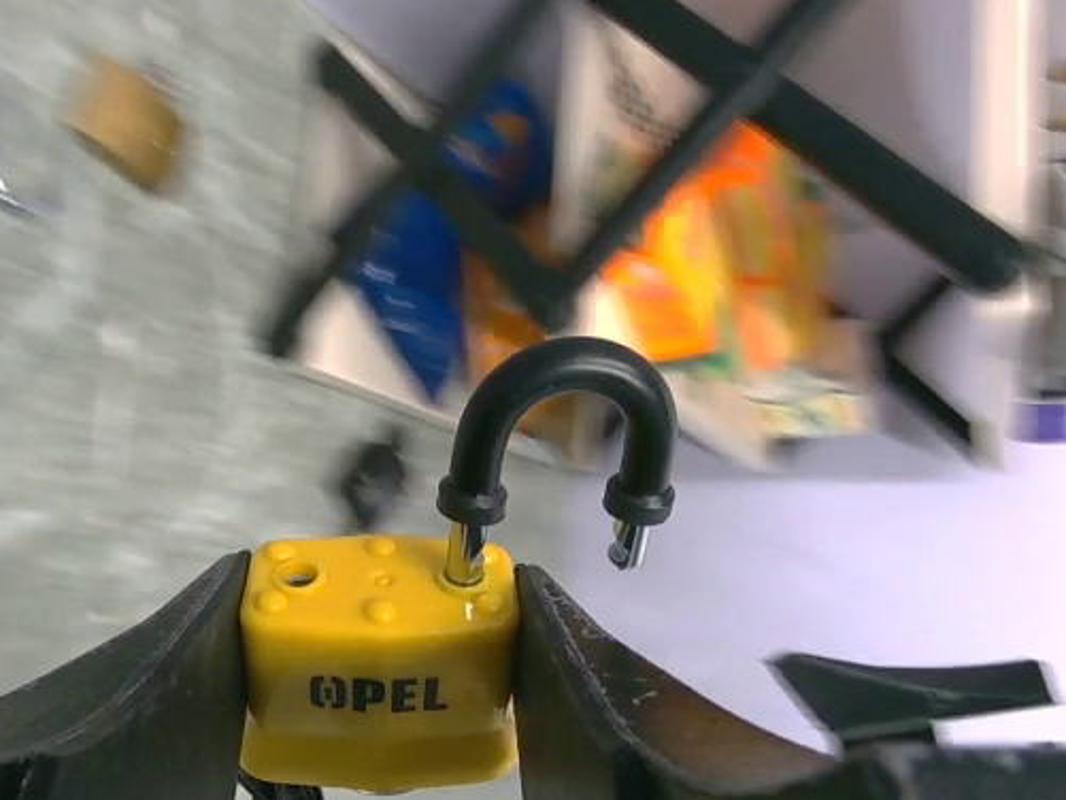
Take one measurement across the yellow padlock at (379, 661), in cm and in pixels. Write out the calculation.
Real span ≈ 4.0 cm
Edges: (379, 537), (379, 790)
Apparent span = 790 - 537 = 253 px
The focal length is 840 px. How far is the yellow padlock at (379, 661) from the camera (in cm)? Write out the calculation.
Distance from the camera = focal length × real span / apparent span = 840 × 4.0 / 253 = 13.3 cm
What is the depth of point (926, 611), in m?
0.771
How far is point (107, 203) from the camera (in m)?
0.478
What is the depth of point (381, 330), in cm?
63.3
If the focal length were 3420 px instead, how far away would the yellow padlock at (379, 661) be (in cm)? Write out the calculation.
Distance from the camera = focal length × real span / apparent span = 3420 × 4.0 / 253 = 54.1 cm
